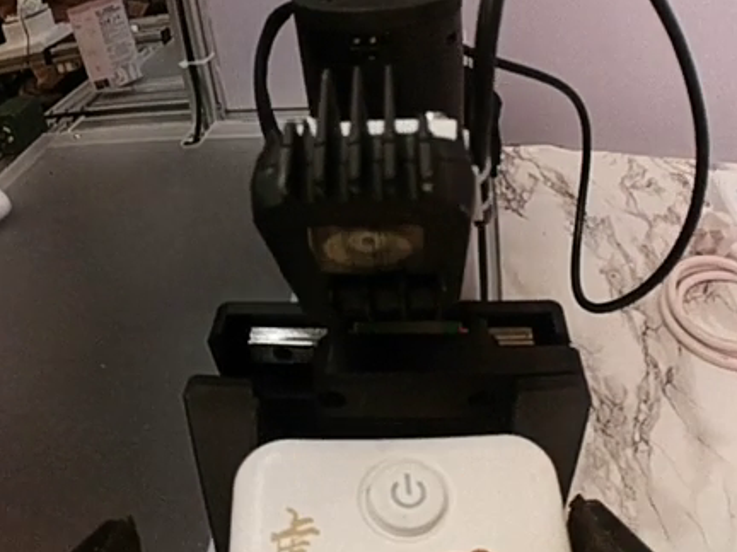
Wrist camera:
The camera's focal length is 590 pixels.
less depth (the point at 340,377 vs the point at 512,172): The point at 340,377.
